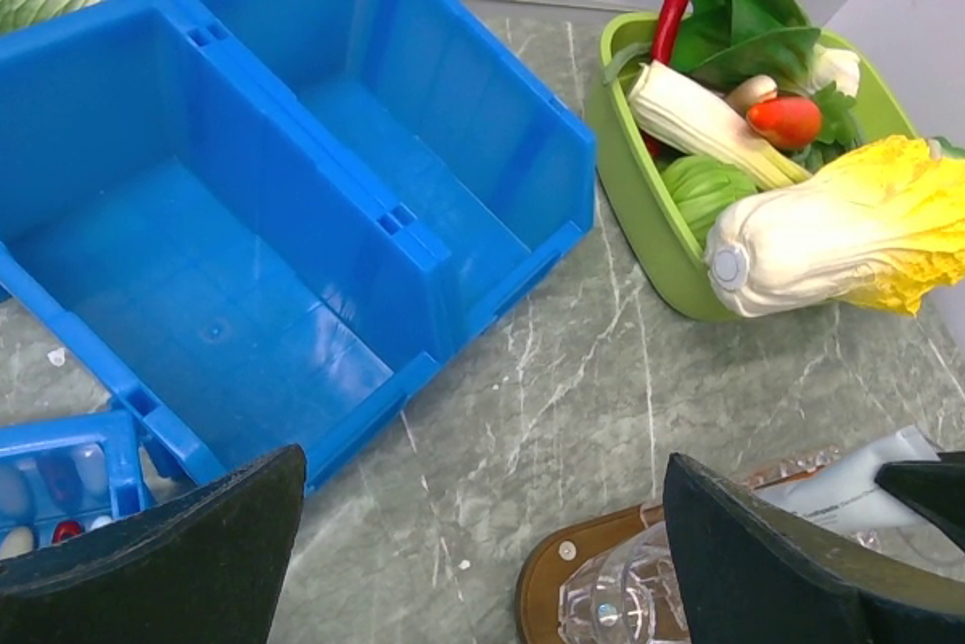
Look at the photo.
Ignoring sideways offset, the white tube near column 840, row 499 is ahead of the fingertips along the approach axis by 3.0 inches.
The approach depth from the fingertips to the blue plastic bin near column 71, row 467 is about 2.1 inches.
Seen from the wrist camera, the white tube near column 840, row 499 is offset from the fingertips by 6.6 inches right.
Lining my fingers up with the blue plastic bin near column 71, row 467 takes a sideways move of 6.7 inches left.
